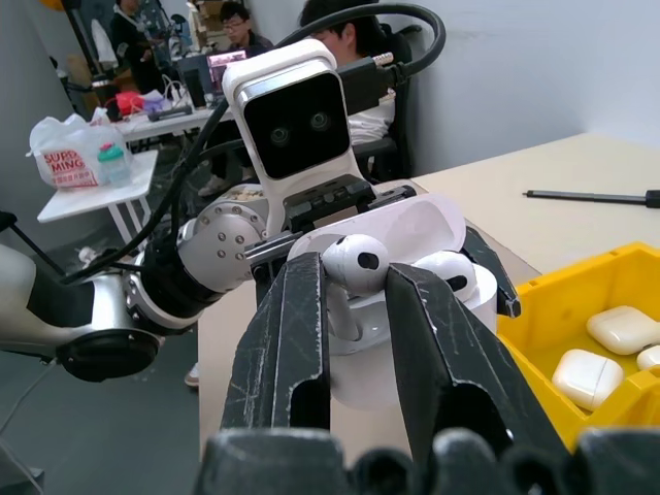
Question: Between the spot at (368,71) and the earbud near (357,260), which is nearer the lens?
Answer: Closer: the earbud near (357,260)

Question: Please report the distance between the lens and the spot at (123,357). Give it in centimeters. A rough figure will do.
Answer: 29 cm, roughly.

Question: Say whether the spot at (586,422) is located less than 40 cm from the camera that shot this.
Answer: Yes

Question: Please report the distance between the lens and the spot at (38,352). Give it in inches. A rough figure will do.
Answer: About 11 in from the camera.

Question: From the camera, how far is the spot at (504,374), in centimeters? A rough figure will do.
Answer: Its depth is about 6 cm.

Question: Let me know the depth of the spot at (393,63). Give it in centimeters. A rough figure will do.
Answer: 18 cm from the camera.

